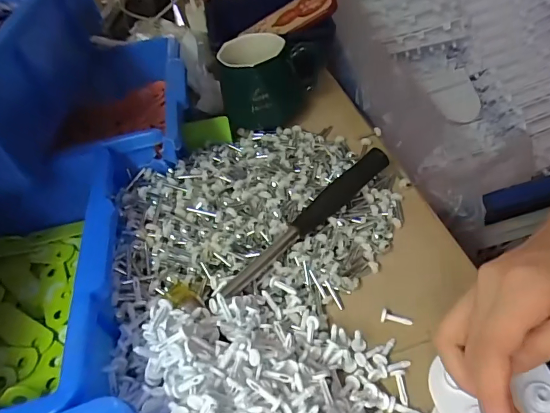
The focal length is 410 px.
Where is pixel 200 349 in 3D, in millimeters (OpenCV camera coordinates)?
(-48, 92, 266)

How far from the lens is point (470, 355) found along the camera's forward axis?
0.698 ft

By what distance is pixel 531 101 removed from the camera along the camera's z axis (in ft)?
2.67

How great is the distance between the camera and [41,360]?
0.32 metres

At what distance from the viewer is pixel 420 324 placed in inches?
12.18

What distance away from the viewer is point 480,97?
88.1 cm

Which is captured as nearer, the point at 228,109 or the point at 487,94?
the point at 228,109

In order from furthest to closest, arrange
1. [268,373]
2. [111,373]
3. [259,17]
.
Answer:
1. [259,17]
2. [111,373]
3. [268,373]

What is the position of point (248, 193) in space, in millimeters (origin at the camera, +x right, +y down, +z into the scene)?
(-25, -12, 386)

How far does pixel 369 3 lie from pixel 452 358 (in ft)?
2.87

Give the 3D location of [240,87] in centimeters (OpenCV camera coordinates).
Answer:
(-3.9, -13.3, 46.0)

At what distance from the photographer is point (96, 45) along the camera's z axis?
21.08 inches

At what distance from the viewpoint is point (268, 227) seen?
1.207 feet

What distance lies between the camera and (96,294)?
280mm

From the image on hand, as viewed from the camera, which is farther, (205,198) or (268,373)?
(205,198)

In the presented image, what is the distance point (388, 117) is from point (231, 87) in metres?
0.24

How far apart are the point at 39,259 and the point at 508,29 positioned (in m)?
0.98

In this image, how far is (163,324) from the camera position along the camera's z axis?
0.28 metres

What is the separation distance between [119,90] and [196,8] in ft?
0.60

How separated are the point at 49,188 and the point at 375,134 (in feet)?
1.12

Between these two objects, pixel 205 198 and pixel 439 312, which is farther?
pixel 205 198

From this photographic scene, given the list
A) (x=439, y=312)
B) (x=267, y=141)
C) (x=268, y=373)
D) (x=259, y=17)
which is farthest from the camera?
(x=259, y=17)

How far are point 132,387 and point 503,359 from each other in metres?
0.23
